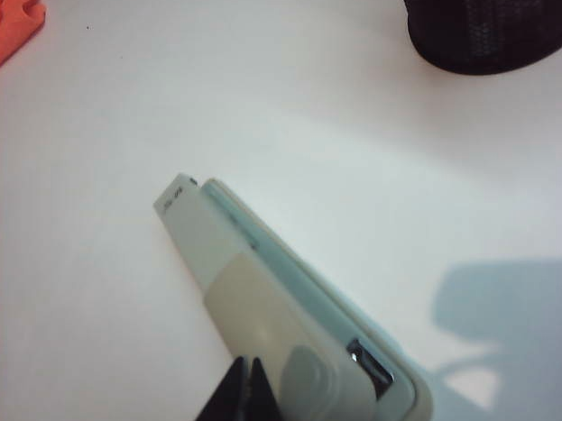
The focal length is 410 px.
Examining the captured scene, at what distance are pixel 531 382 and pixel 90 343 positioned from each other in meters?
0.23

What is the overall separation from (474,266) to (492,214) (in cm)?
2.3

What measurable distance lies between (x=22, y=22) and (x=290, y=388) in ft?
1.61

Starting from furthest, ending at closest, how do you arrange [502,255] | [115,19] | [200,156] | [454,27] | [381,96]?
[115,19], [200,156], [381,96], [454,27], [502,255]

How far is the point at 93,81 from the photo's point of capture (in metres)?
0.35

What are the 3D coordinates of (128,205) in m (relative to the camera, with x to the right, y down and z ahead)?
(-0.102, -0.003, 0.276)

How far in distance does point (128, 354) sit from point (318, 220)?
0.13 m

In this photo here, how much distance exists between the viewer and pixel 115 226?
0.900 ft

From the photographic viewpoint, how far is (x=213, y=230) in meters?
0.18

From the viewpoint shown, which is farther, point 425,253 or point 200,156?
point 200,156

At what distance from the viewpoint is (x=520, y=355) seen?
14.4 cm

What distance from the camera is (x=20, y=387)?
0.870 feet

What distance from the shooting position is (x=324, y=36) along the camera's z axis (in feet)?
0.80

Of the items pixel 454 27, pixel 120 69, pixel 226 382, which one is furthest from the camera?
pixel 120 69

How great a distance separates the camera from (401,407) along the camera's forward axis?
0.492 ft

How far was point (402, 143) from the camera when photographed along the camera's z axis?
19.5 centimetres

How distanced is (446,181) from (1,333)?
31.1cm

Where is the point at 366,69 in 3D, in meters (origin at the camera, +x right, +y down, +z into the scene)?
(0.046, -0.076, 0.220)

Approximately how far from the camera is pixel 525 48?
0.574 feet

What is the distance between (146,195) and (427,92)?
0.593 feet

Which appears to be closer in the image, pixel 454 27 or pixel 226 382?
pixel 226 382

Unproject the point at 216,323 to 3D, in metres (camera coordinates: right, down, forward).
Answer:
(-0.023, 0.041, 0.149)
